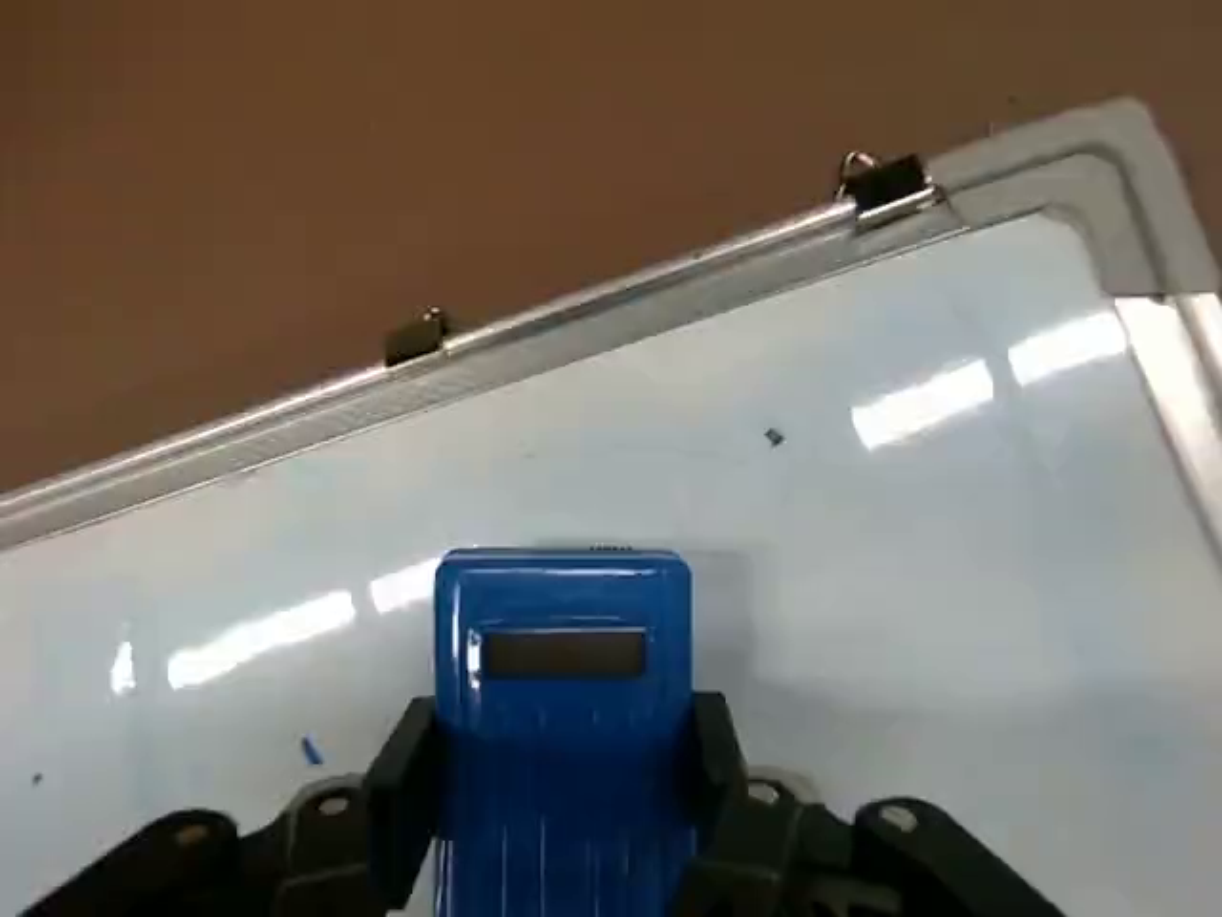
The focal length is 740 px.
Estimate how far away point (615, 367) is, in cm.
18.3
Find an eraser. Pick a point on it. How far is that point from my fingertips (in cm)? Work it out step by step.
Where the fingertips would meet: pixel (573, 721), depth: about 15.6 cm
Eraser: pixel (562, 658), depth: about 13.5 cm
Ahead = object depth - fingertip depth = 13.5 - 15.6 = -2.1 cm
Right of the fingertips: about -0.1 cm
Down from the fingertips: about -1.9 cm
Total distance = sqrt(ahead^2 + right^2 + down^2) = sqrt((-2.1)^2 + (-0.1)^2 + (-1.9)^2) = 2.8 cm
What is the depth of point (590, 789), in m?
0.135
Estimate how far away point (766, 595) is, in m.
0.169
